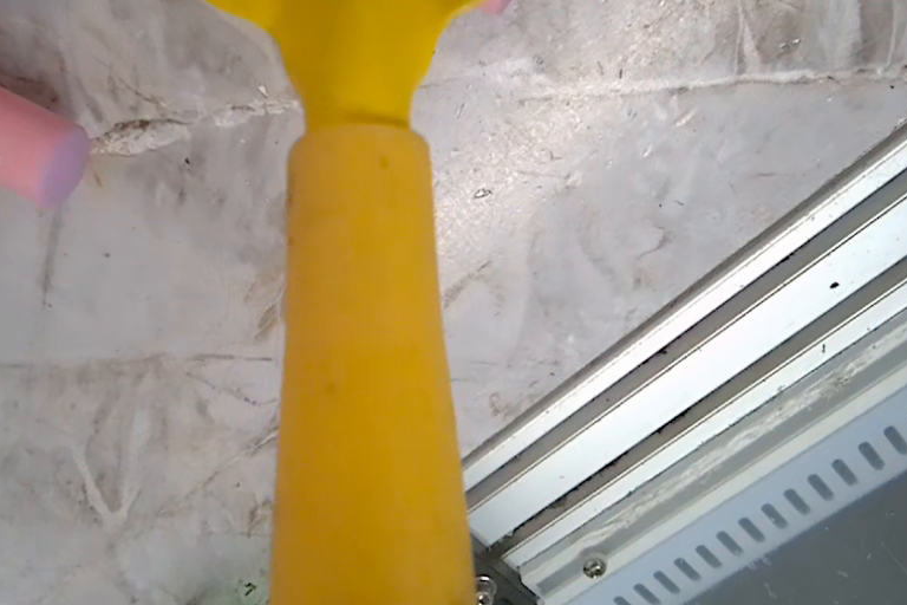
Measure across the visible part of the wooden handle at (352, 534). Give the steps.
Actual size ≈ 2.0 cm
Edges: (274, 534), (468, 534)
Apparent size = 468 - 274 = 194 px
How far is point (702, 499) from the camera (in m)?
0.334
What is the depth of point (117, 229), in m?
0.280
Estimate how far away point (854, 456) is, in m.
0.326
